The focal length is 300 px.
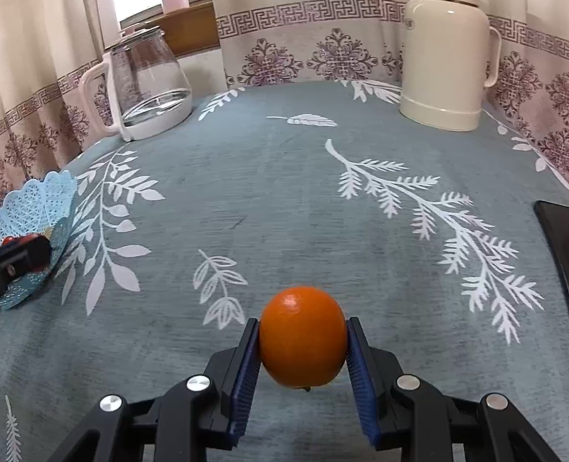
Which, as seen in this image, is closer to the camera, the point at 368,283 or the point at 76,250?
the point at 368,283

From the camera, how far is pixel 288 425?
124 mm

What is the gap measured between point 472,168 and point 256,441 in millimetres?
309

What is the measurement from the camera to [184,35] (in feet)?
1.833

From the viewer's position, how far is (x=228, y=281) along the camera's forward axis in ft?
0.663

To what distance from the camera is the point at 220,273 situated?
0.209 m

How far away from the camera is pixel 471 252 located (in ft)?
0.610

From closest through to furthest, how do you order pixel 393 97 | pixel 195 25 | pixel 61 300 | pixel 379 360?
pixel 379 360 → pixel 61 300 → pixel 393 97 → pixel 195 25

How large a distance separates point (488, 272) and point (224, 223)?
209 millimetres

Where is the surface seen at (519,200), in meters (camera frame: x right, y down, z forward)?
(0.223, -0.033, 0.221)

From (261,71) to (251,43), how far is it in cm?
6.8

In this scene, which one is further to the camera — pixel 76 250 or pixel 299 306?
pixel 76 250

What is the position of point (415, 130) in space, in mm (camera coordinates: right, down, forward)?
(163, -130, 340)

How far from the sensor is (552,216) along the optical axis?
18.9cm

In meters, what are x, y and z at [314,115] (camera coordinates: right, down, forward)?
(0.041, -0.162, 0.397)

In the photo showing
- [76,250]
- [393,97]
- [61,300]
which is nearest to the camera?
[61,300]

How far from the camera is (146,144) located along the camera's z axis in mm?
426

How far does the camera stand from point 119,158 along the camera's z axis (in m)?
0.409

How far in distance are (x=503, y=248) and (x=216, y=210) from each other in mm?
244

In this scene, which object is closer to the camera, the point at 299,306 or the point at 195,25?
the point at 299,306

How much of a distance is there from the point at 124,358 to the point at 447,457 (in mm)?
187

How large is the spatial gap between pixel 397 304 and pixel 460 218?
102mm

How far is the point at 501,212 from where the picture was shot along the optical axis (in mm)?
214
